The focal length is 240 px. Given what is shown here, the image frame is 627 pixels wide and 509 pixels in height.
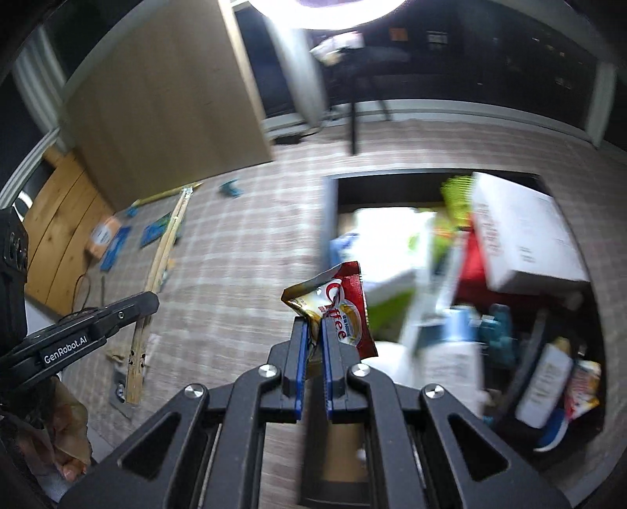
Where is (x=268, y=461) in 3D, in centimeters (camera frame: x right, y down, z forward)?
(-4.6, 20.1, 17.8)

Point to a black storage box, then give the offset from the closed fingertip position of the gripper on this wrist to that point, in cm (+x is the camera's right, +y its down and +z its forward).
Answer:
(329, 219), offset (1.5, -8.1, 12.4)

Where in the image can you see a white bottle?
(545, 380)

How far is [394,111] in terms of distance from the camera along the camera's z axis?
0.425 metres

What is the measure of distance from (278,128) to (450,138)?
368 mm

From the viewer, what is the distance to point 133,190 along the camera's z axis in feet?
1.584

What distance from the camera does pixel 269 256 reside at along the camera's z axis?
30.7cm

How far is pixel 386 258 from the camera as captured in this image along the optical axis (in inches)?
7.57

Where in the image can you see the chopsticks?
(165, 259)

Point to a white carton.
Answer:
(521, 235)

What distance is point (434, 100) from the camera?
40.3 cm

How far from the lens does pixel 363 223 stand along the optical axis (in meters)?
0.265

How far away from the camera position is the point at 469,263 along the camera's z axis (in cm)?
19.7

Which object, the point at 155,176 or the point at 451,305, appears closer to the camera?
the point at 451,305

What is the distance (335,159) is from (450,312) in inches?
12.30

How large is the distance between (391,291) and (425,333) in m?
0.044

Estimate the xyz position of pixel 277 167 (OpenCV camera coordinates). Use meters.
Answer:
(-0.066, -0.169, 0.409)

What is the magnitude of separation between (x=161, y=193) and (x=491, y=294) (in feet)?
2.074

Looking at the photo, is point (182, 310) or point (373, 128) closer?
point (182, 310)

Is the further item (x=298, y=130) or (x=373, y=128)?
(x=298, y=130)

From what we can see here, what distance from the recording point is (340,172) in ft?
1.183
